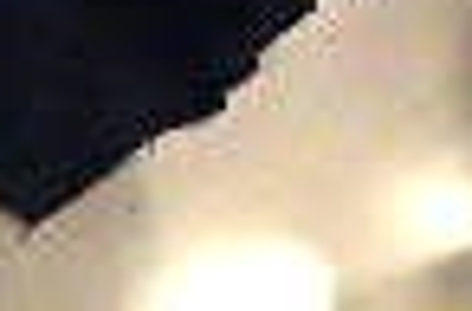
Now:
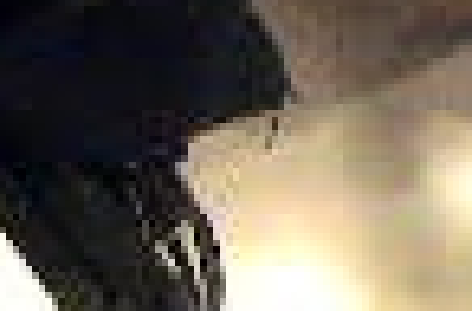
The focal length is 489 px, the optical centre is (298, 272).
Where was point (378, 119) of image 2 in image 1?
out of view
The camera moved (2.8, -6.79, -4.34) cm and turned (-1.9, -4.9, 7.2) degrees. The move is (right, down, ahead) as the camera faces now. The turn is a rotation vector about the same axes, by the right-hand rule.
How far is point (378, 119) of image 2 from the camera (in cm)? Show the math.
Match in image 1: out of view, so can't triangulate
Depth ≈ 20.8 cm
